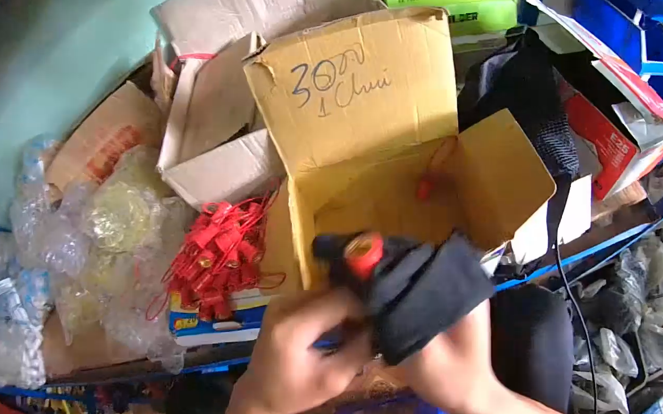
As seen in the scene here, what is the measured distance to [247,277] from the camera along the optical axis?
1.095ft

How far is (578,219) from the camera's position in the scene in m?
0.32

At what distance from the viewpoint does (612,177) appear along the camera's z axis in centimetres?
30.2

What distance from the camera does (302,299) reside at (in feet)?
0.63

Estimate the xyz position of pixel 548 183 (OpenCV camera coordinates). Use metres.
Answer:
(0.186, -0.026, 0.232)

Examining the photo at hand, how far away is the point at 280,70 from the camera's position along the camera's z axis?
0.27 m

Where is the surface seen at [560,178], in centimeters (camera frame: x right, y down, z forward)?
(22.0, -3.5, 25.5)

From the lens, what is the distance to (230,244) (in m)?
0.34

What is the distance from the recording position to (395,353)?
0.512 ft

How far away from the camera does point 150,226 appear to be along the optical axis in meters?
0.39

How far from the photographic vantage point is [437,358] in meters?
0.16
